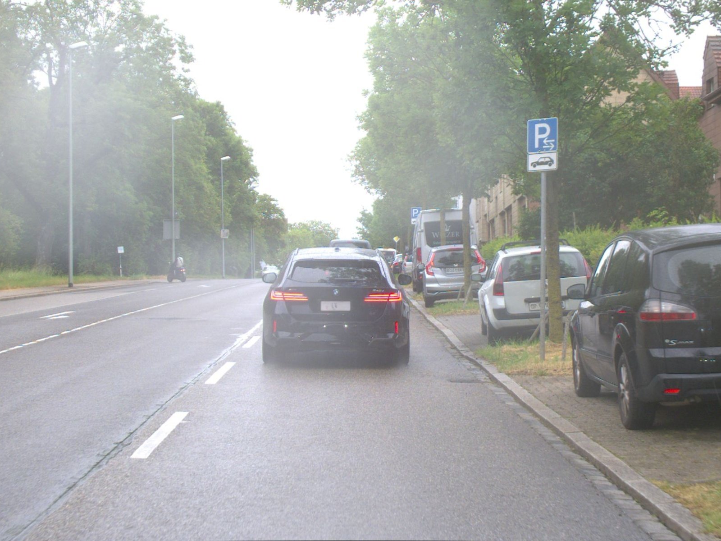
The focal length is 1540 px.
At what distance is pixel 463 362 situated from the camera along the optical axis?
20725 millimetres

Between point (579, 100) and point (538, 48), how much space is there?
84cm

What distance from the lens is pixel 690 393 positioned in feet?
38.5

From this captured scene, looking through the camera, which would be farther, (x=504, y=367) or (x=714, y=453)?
(x=504, y=367)

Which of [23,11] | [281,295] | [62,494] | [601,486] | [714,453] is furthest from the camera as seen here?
[23,11]

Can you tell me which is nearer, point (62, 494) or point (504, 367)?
point (62, 494)

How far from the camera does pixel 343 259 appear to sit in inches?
739

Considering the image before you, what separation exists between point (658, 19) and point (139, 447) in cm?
1287

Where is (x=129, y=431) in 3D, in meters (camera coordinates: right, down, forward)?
(-1.92, 1.33, 12.78)

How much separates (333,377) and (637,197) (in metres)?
33.2

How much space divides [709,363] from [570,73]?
332 inches

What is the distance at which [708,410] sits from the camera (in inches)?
485

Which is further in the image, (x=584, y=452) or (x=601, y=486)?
(x=584, y=452)

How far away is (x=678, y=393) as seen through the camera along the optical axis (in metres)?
11.8

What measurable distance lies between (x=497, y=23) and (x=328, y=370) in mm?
4914

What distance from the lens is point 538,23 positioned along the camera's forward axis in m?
19.4

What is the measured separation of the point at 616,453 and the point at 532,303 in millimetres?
11313

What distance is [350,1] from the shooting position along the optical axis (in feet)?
69.7

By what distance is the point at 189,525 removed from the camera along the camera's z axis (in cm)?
858

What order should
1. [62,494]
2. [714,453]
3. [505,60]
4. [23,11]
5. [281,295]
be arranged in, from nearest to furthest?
[62,494], [714,453], [281,295], [505,60], [23,11]

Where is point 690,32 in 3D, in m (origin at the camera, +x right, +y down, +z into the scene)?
(4.56, -3.26, 21.40)

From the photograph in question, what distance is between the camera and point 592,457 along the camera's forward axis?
38.1 ft

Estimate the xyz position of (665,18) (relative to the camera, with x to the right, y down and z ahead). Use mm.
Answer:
(4295, -3524, 21799)
